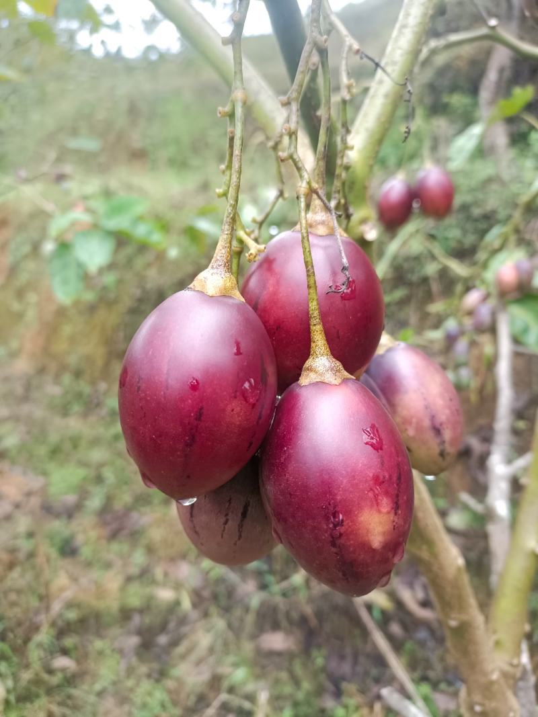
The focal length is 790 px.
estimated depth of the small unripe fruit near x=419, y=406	0.272 m
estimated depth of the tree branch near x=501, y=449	0.472 m
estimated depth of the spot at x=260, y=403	0.204 m
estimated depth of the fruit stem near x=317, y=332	0.210 m
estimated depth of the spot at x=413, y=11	0.279 m
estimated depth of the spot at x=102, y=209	0.578 m
